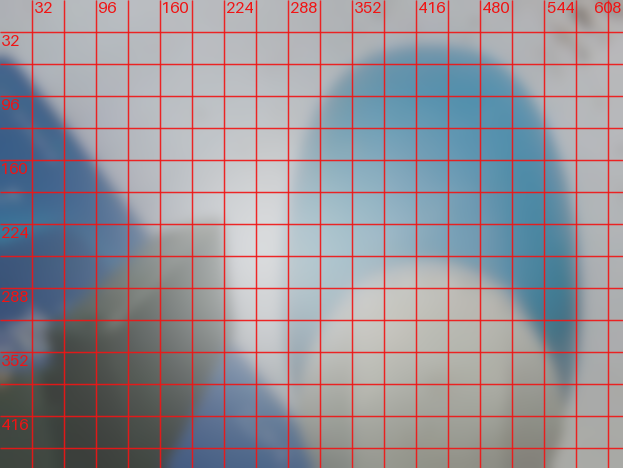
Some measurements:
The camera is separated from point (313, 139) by 0.096 metres.
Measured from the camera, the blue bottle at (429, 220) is 0.072 metres away.
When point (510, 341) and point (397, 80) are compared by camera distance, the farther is point (397, 80).
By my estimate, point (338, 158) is 0.086 metres from the camera.
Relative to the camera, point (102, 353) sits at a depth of 0.071 metres.
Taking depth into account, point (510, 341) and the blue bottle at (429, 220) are 0.021 metres apart.
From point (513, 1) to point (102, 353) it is 0.217 metres.
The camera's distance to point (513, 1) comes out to 0.218 metres.
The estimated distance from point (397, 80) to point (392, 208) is 0.027 metres.
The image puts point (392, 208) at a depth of 0.074 metres.
